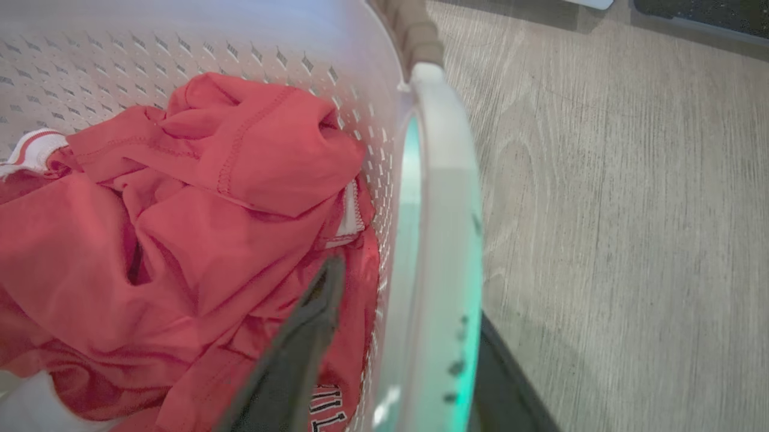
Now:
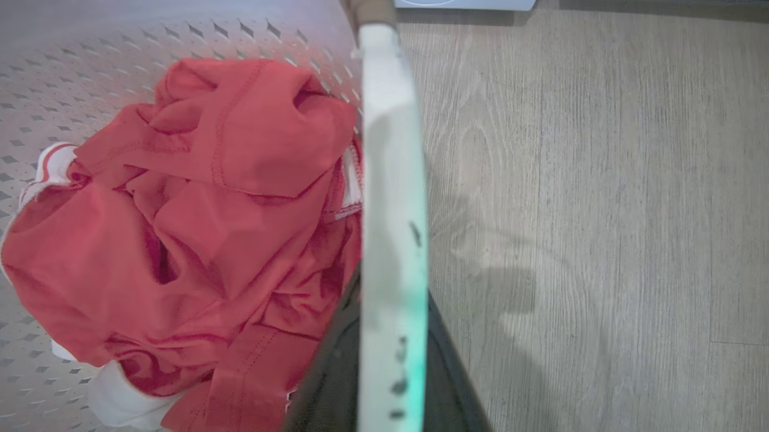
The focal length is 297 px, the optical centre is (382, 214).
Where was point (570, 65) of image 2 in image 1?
[642, 89]
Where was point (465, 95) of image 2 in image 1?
[509, 99]
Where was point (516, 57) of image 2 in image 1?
[577, 67]
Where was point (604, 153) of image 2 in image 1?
[682, 205]
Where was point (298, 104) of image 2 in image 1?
moved
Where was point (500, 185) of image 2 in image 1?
[544, 224]
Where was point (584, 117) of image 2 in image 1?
[658, 154]
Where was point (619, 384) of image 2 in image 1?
out of view
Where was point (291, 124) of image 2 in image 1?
moved
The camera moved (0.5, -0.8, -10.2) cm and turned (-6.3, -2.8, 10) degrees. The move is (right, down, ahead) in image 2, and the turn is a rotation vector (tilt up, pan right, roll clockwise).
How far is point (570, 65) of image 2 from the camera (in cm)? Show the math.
Match in image 1: (642, 89)
Lens distortion: too large to triangulate
Estimated depth ≈ 33.0 cm
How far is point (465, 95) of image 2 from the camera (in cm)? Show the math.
Match in image 1: (509, 99)
Lens distortion: small
With the camera's turn undone = (509, 99) rotated by (6.3, 2.8, -10) degrees = (507, 33)
Disparity in y = 33 − 95 = -62 px
Pixels from centre = 33 − 214 = -181 px
Depth = (focal length × move down − pixels from centre × move ahead) ÷ disparity = (297 × (-0.8) − (-181) × (-10.2)) ÷ (-62) = (-237.6 − 1846.2) ÷ (-62) = -2083.8 ÷ (-62) = 33.6 cm
